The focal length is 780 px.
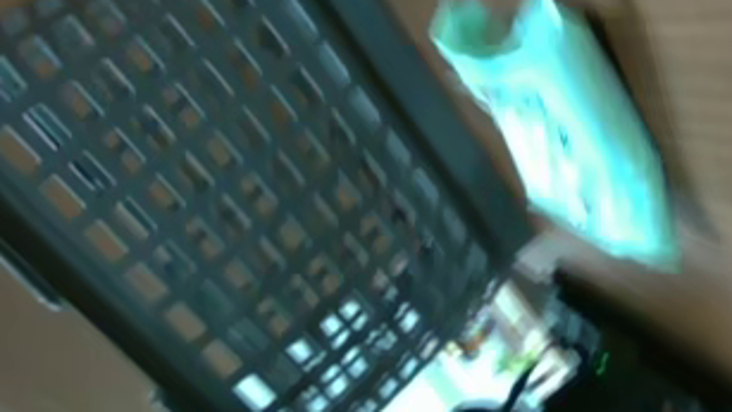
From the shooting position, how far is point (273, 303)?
0.54 metres

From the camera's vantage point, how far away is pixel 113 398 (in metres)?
1.07

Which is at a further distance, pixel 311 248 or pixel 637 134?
pixel 311 248

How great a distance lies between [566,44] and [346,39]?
30.7 cm

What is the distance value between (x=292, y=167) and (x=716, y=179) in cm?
32.7

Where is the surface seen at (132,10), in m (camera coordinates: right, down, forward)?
(-0.135, -0.115, 0.486)

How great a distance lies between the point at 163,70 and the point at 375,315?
8.50 inches

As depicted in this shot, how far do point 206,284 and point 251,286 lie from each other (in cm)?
2.9

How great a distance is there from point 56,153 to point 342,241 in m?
0.18

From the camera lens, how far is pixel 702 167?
9.76 inches

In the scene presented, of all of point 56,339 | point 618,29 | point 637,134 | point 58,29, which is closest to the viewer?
point 618,29

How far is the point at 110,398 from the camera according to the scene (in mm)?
1066

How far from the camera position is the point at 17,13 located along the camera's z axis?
0.49m

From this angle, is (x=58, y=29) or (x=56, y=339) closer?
(x=58, y=29)

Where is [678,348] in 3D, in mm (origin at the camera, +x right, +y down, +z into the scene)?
(183, 84, 429)

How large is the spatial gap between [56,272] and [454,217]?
0.853 ft

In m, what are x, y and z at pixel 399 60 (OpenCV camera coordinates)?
(0.025, -0.099, 0.536)

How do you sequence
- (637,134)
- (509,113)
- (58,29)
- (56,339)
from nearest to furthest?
(637,134) < (509,113) < (58,29) < (56,339)

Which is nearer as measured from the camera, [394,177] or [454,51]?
[454,51]

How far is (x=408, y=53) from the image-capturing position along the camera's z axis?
21.09 inches

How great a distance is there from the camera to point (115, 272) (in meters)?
0.50

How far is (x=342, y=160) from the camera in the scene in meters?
0.53

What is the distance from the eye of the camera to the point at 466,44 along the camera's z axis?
267 millimetres
